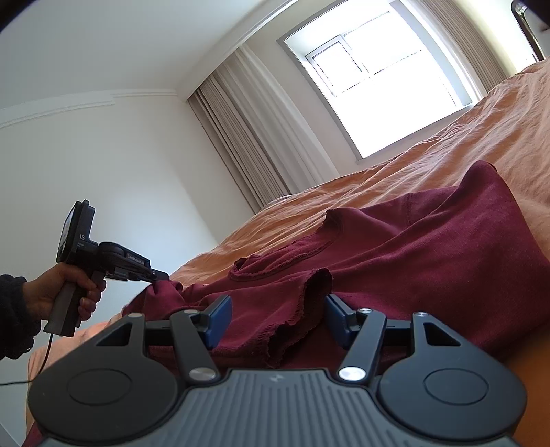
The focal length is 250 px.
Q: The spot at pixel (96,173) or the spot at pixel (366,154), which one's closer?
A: The spot at pixel (96,173)
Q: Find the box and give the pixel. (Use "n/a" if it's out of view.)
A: n/a
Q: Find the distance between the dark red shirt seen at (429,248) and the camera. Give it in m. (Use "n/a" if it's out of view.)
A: 0.13 m
